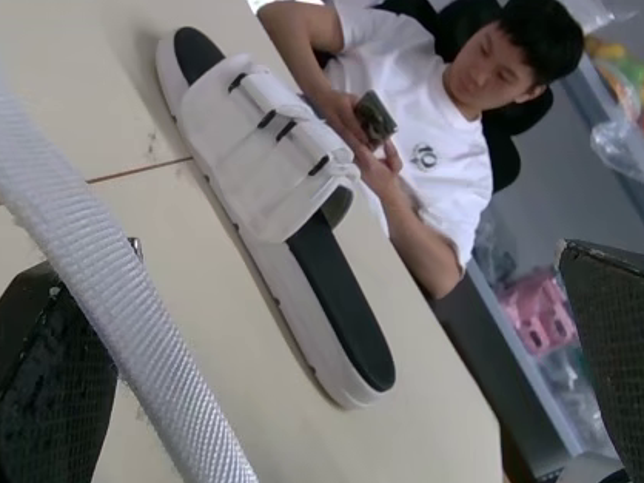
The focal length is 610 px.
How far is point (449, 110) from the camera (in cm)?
118.9
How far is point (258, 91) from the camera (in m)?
0.34
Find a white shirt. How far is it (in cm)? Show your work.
Location: (389, 57)
Edges: (346, 7), (481, 208)
Span in the image = sqrt((481 - 346)^2 + (208 - 7)^2) = 242 px
Physical span: about 48.4 cm
Depth = focal length * physical span / span in the image = 610 * 48.4 / 242 = 122.0 cm
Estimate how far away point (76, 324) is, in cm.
7.2
